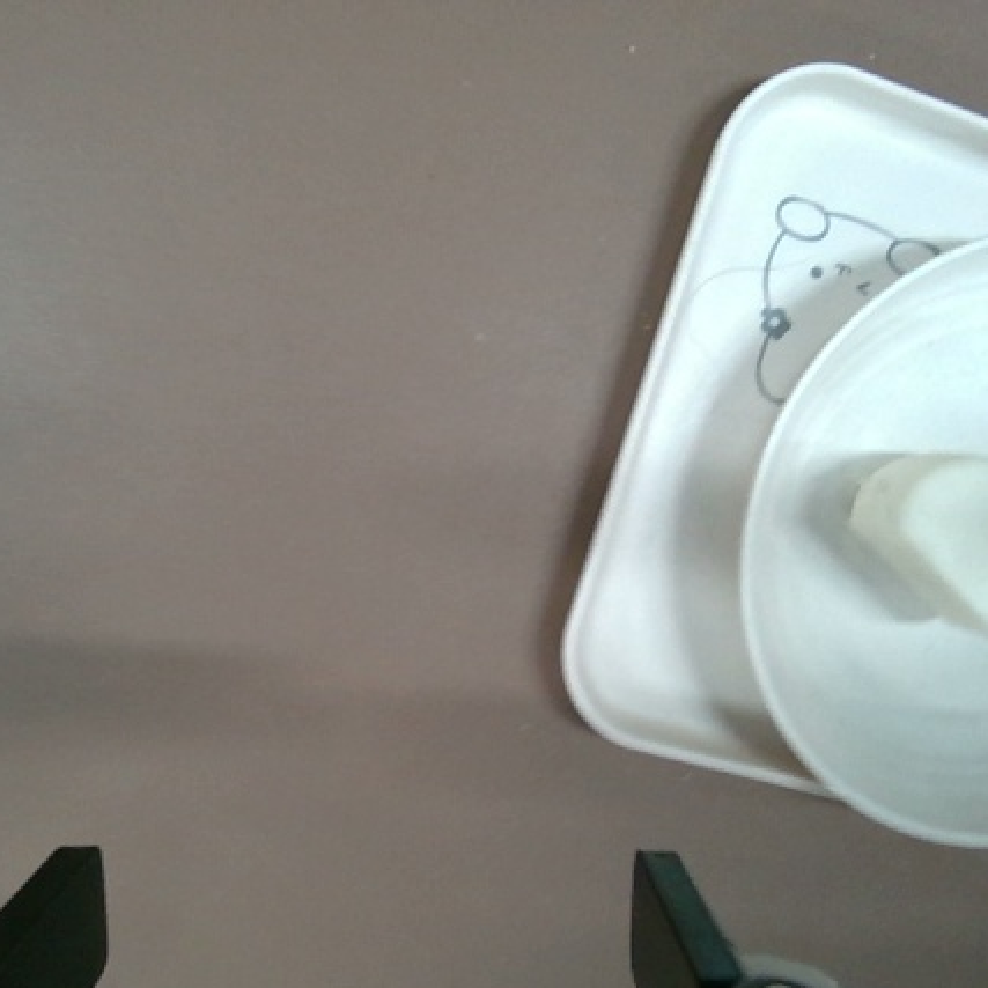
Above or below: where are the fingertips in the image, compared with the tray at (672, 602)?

below

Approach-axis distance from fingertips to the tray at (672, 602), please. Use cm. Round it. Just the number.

14

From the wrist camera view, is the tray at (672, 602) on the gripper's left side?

no

